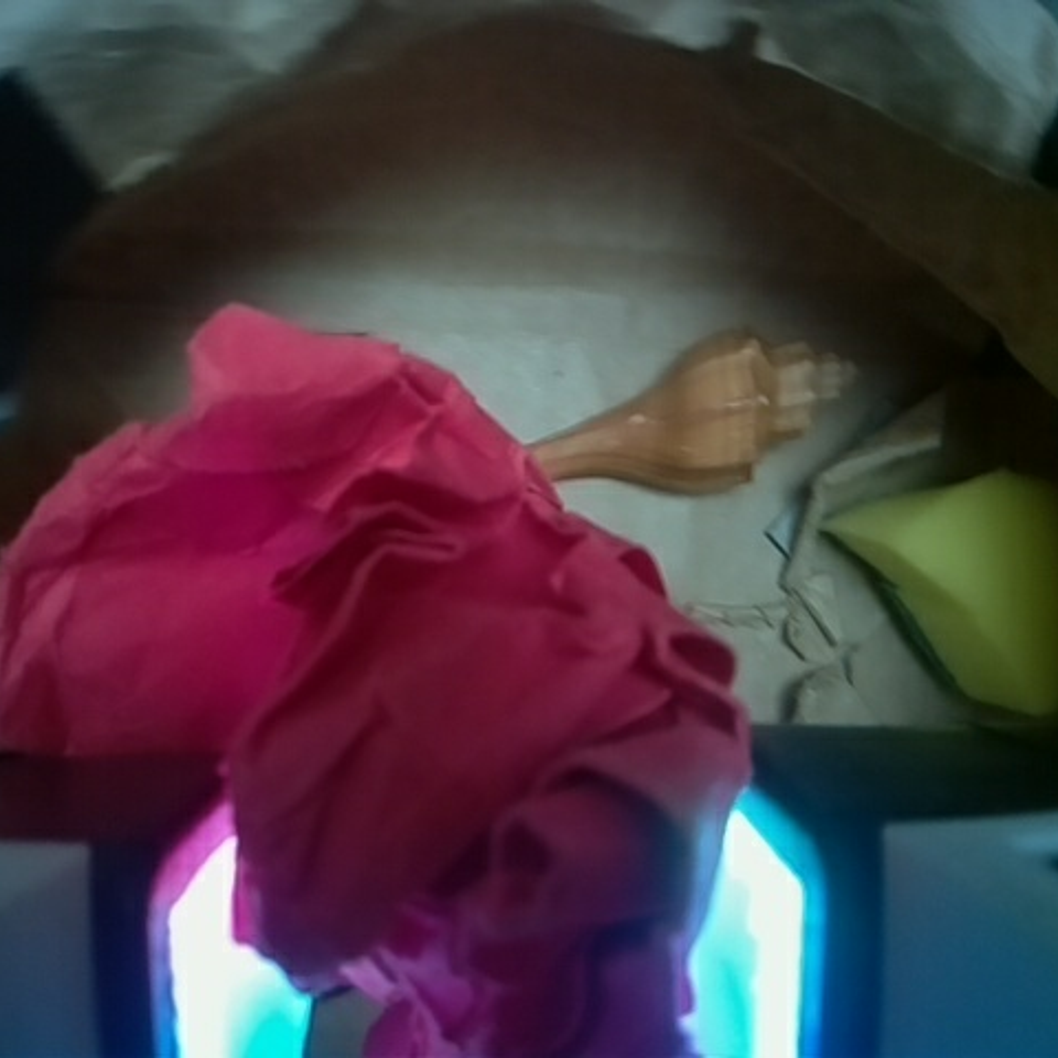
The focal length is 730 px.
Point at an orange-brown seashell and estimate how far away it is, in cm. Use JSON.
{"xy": [708, 413], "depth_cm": 16.2}
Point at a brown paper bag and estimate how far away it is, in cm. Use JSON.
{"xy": [510, 153], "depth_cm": 16.5}
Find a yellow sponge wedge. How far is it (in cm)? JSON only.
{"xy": [981, 578], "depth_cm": 15.2}
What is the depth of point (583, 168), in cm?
16.7
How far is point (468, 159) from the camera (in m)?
0.165
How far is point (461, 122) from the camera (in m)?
0.164
